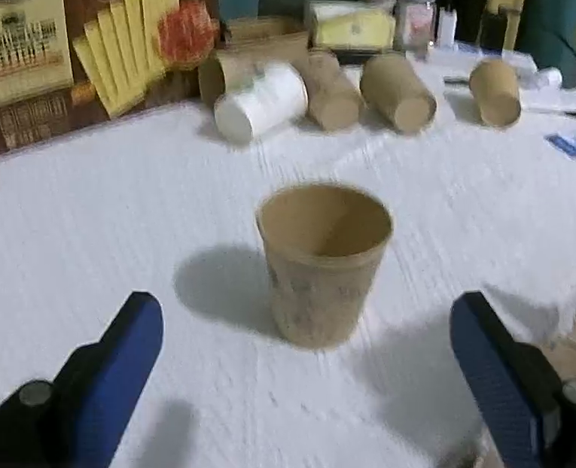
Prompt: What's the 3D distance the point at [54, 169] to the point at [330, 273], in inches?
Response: Close to 13.6 in.

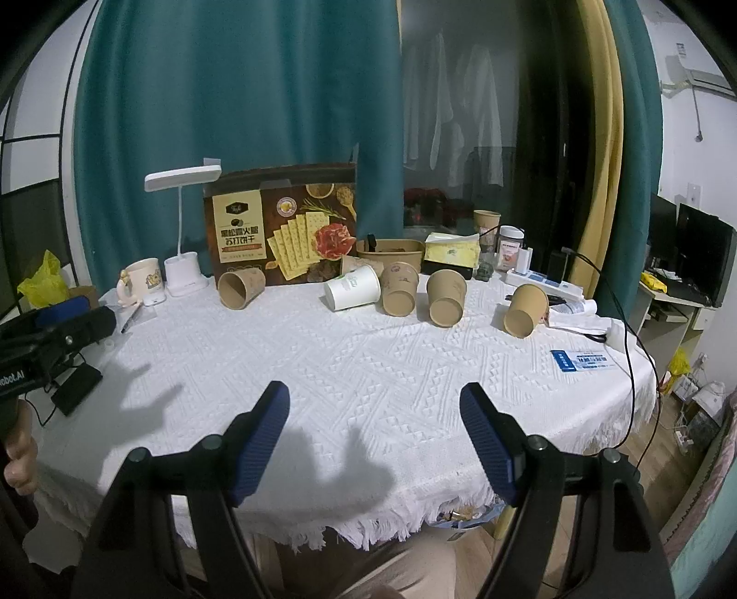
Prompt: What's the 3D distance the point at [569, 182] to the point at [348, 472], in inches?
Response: Close to 48.6 in.

